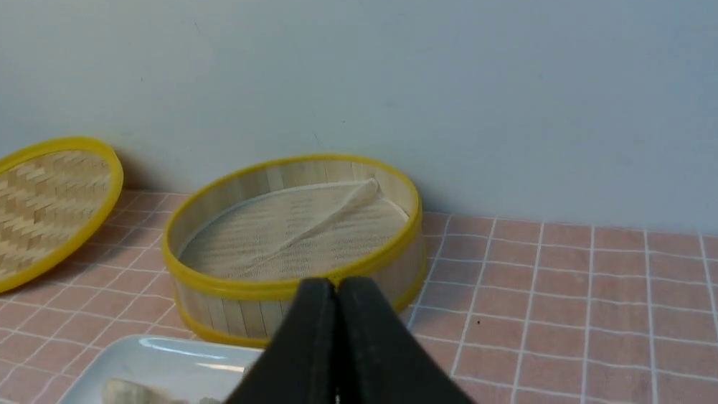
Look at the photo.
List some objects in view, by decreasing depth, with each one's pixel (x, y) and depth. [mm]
- round wooden basket: [237, 253], 672 mm
- white plate: [191, 371], 552 mm

